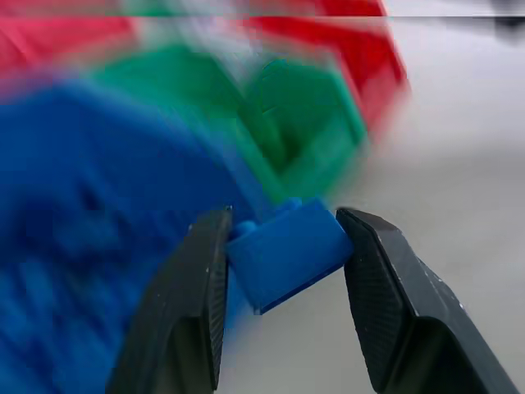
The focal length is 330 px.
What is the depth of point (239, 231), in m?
0.091
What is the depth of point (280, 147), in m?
0.243
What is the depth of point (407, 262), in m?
0.067
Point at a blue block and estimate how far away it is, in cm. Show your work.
Pixel: (277, 258)
Edge pixels: (237, 277), (335, 219)
Span in the image = √((335 - 237)² + (277 - 219)²) = 114 px
Real span ≈ 3.1 cm
Depth = focal length · real span / span in the image = 330 · 3.1 / 114 = 9.0 cm
